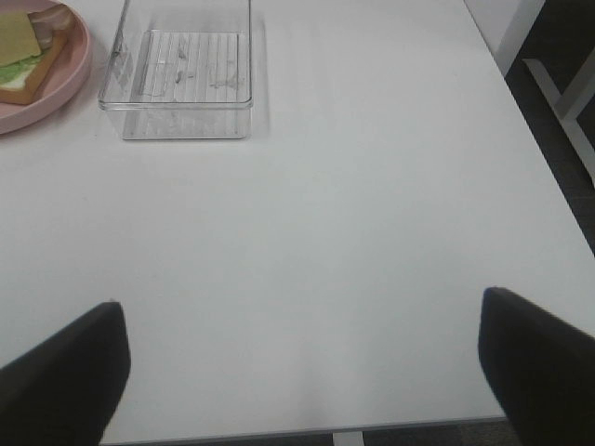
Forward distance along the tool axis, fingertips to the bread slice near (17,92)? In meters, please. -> 0.351 m
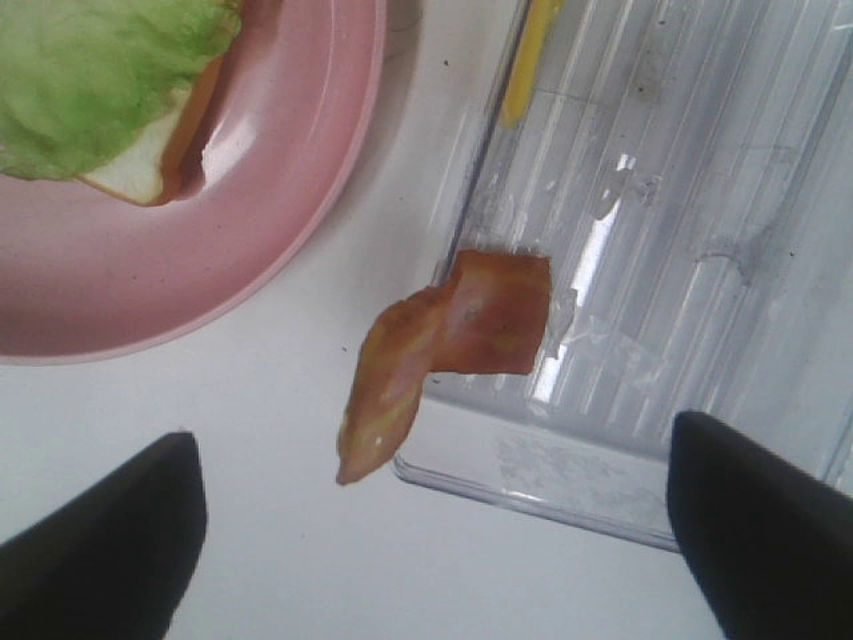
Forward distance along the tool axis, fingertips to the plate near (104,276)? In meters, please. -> 0.107 m
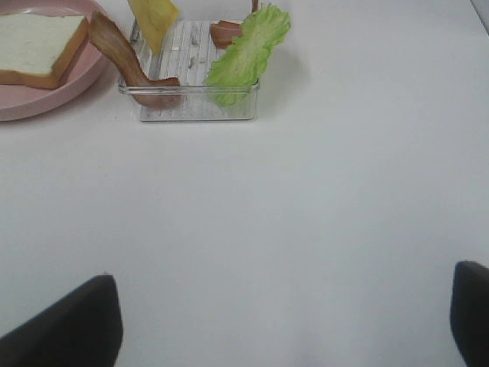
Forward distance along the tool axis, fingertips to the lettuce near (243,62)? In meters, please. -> 0.351 m
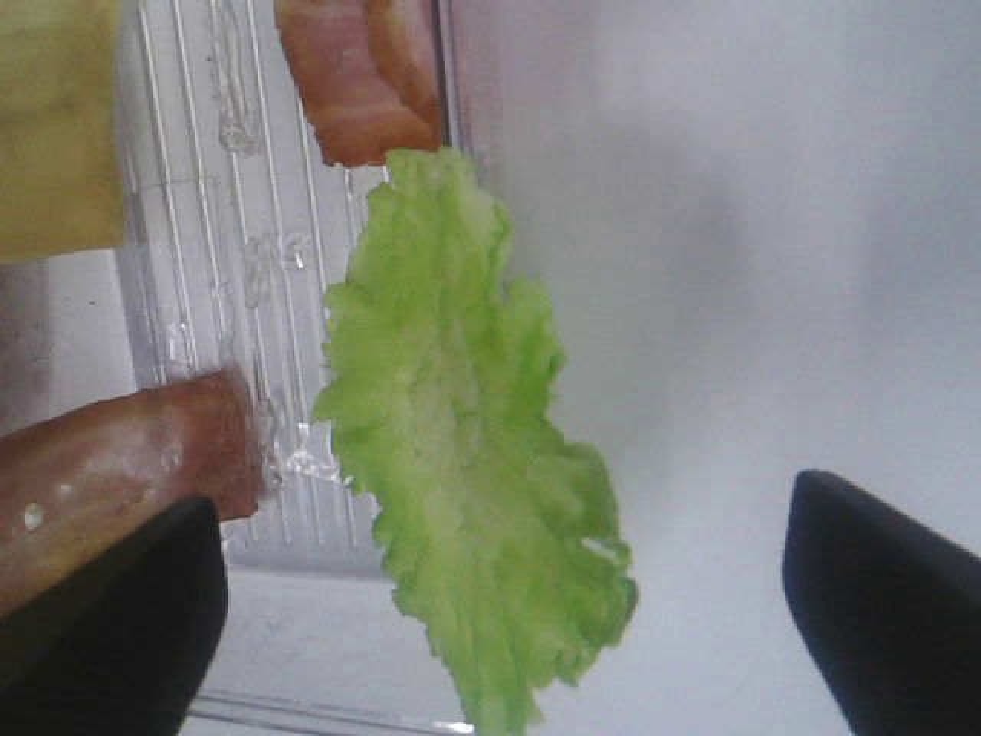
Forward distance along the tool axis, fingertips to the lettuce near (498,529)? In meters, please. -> 0.016 m
